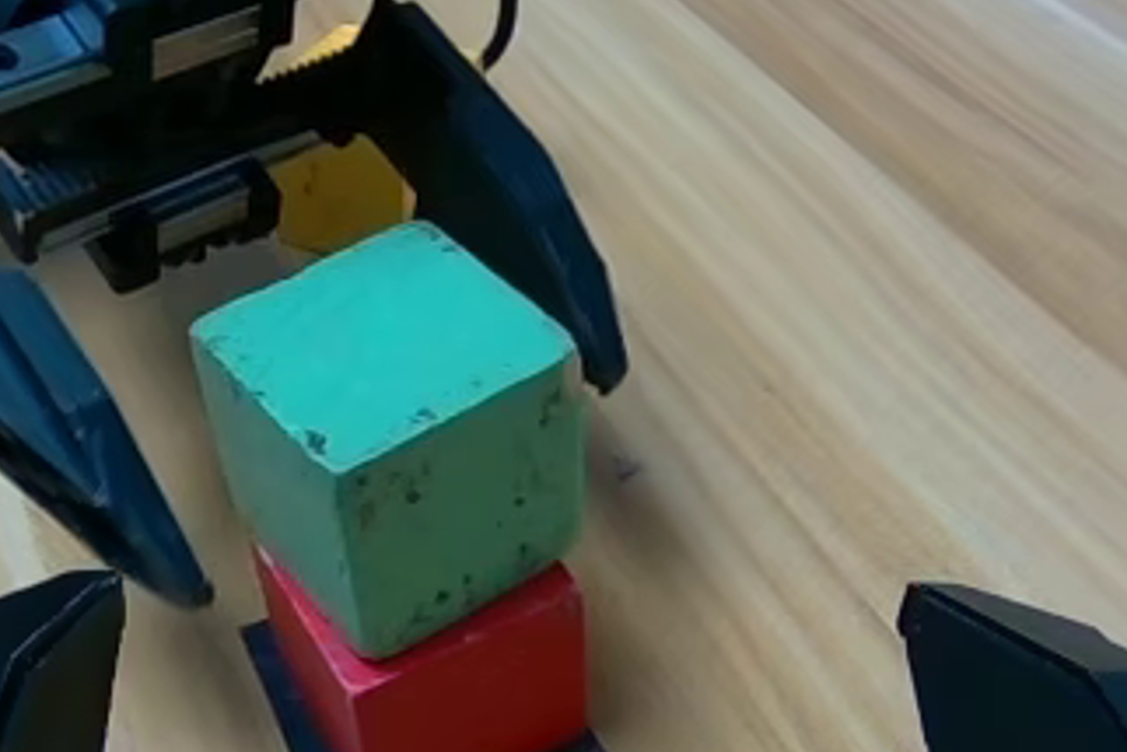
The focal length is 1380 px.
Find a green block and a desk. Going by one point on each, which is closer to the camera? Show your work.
Green block: pixel (383, 428), depth ≈ 17.9 cm
Desk: pixel (1118, 103), depth ≈ 34.3 cm
Depths: 17.9 < 34.3
Closer: green block
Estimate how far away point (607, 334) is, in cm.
22.5
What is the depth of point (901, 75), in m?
0.362
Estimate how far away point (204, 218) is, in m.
0.249
